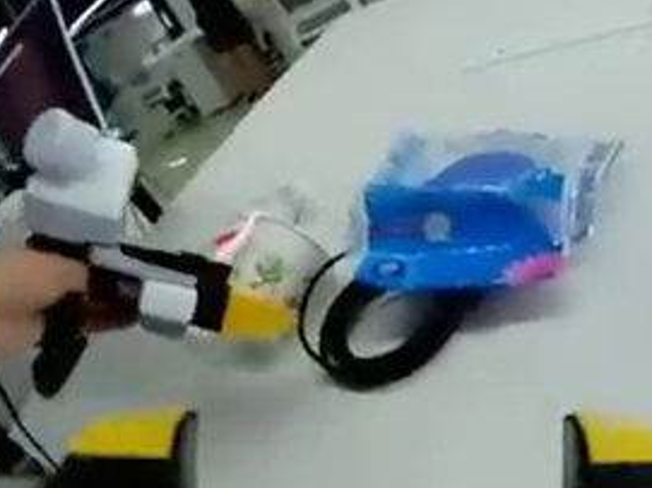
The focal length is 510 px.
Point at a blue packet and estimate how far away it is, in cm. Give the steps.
Location: (460, 212)
Endpoints: (357, 210), (595, 210)
Size in the image = 595 - 357 = 238 px
Actual size ≈ 15.2 cm
Distance = focal length · actual size / size in the image = 510 · 15.2 / 238 = 32.6 cm
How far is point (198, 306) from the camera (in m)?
0.27
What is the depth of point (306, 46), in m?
3.10
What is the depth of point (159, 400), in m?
0.38
